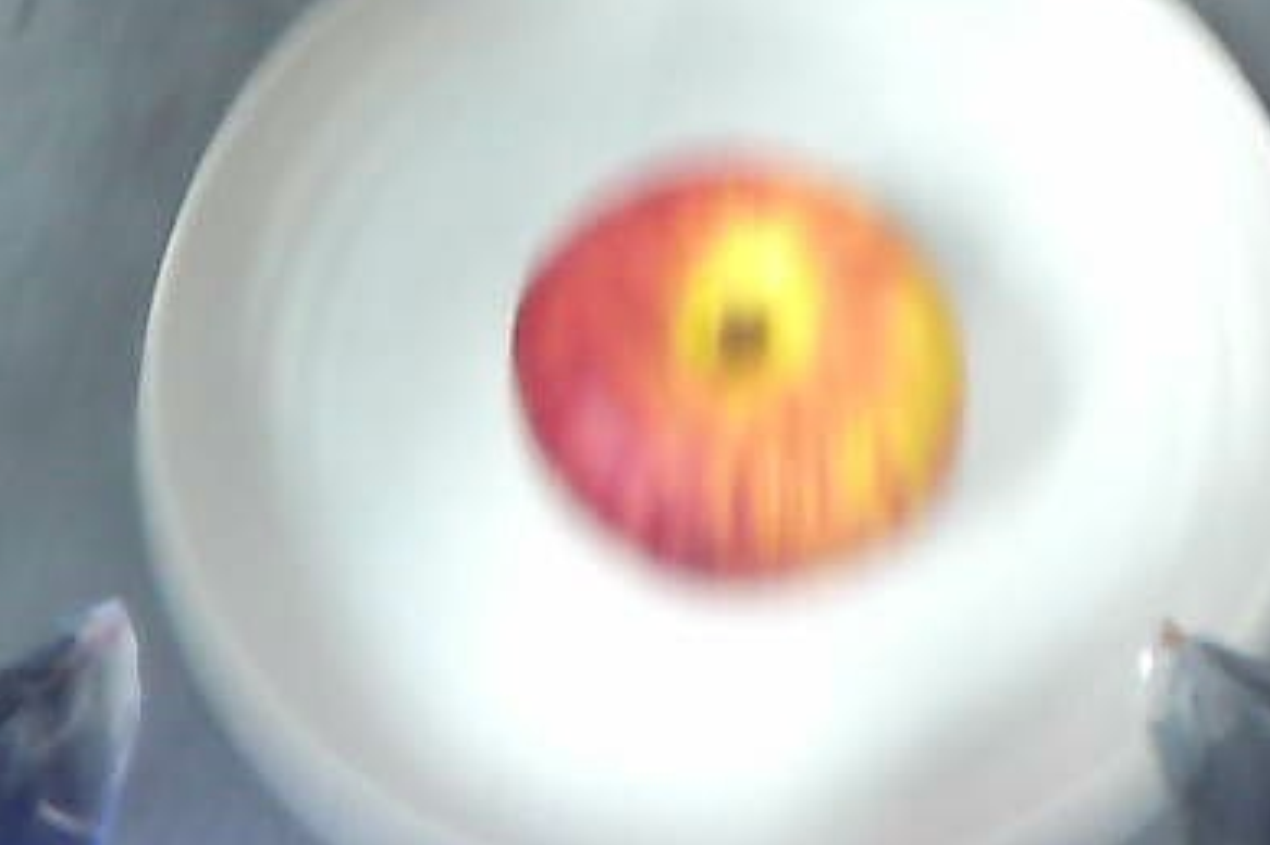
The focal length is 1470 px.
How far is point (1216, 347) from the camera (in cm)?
24.9
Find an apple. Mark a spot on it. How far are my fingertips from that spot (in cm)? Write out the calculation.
Where the fingertips would meet: at (648, 660), depth ≈ 13.4 cm
Apple: at (736, 340), depth ≈ 20.3 cm
Ahead = object depth - fingertip depth = 20.3 - 13.4 = 6.9 cm
Right of the fingertips ≈ 1.2 cm
Down from the fingertips ≈ -3.1 cm
Total distance = √(ahead² + right² + down²) = √(6.9² + 1.2² + (-3.1)²) = 7.7 cm
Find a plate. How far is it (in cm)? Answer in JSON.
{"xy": [618, 765], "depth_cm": 25.6}
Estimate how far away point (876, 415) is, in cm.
19.9
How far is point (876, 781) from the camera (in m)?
0.25
